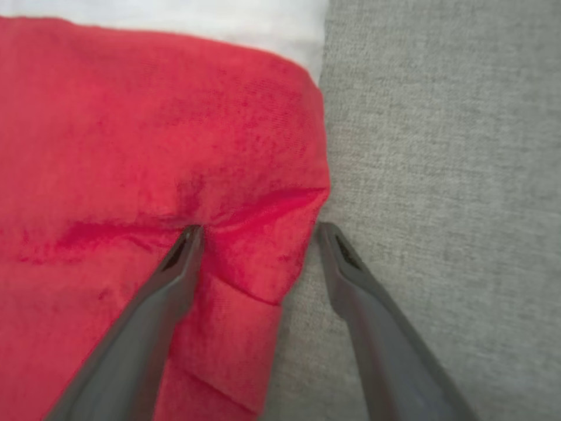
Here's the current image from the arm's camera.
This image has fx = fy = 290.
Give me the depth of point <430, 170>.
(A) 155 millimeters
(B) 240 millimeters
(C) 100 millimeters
C
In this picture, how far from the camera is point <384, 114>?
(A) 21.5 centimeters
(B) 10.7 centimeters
B
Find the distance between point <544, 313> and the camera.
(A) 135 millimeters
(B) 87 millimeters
B
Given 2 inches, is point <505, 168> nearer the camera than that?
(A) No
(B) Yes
A
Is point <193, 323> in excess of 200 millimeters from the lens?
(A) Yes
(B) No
B
